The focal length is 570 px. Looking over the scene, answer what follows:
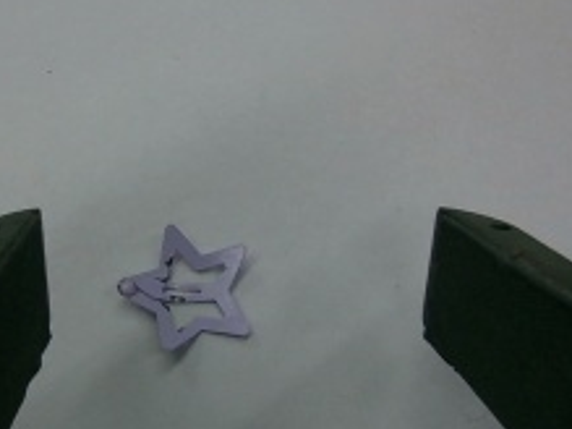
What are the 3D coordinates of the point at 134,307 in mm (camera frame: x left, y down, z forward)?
(37, 22, 133)

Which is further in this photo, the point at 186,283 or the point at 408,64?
the point at 408,64

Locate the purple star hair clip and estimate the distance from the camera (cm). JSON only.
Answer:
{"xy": [194, 283], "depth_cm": 13.6}

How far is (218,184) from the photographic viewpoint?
0.498 feet

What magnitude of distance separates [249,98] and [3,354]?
11.1 cm

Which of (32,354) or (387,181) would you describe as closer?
(32,354)

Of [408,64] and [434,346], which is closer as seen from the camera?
[434,346]

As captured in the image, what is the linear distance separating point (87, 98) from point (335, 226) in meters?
0.086

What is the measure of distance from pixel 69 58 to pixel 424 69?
0.364 feet

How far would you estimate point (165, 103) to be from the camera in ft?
0.546

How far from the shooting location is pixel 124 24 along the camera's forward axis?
185 mm

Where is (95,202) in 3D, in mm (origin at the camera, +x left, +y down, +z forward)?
(52, -3, 148)

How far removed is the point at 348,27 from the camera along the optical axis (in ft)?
0.598

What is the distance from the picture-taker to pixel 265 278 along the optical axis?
138 mm

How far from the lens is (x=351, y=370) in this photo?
0.127m

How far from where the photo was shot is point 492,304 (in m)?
0.088

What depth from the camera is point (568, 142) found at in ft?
0.522

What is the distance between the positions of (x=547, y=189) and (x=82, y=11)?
0.154 meters
